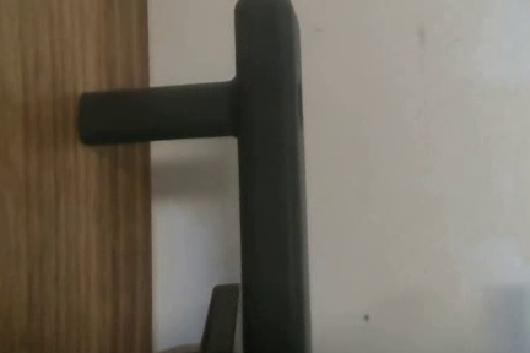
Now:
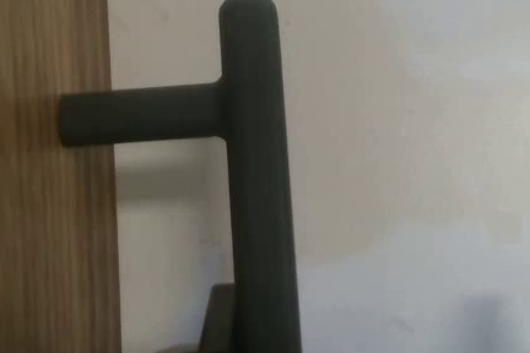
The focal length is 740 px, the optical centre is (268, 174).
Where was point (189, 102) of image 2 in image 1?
moved
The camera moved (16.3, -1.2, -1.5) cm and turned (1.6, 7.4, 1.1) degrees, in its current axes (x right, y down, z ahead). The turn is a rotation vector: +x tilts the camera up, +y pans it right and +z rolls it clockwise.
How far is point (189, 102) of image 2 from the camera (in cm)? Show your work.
In image 1: it moved, so can't triangulate
Depth by eye ≈ 16.2 cm
